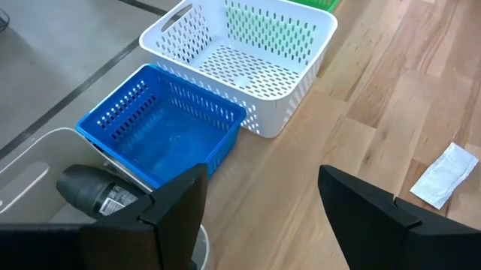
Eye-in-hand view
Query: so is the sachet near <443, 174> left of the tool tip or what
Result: No.
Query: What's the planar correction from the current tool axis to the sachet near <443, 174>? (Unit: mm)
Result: The gripper should go 198 millimeters right and 66 millimeters down.
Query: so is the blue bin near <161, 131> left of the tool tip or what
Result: Yes.
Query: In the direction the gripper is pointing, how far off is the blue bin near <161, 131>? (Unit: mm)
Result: 198 millimeters from the fingertips.
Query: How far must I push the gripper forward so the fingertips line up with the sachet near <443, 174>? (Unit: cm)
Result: Around 12.5 centimeters to go.
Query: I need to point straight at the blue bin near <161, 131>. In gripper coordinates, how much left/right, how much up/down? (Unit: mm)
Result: You'd move 113 millimeters left and 44 millimeters down.
